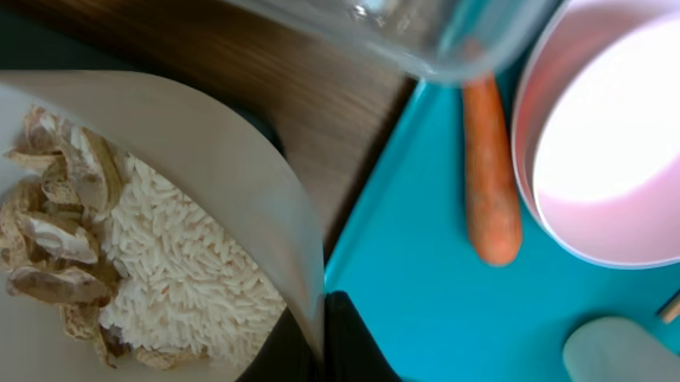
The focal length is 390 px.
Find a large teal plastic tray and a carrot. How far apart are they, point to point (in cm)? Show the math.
Large teal plastic tray: pixel (472, 322), depth ≈ 26.7 cm
Carrot: pixel (493, 211), depth ≈ 20.0 cm
Offset in the image plane ≈ 8.6 cm
Depth offset = 26.7 − 20.0 = 6.7 cm
Distance = √(offset in the image plane² + depth offset²) = √(8.6² + 6.7²) = 10.9 cm
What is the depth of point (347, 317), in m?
0.08
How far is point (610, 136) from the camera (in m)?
0.21
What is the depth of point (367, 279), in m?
0.25
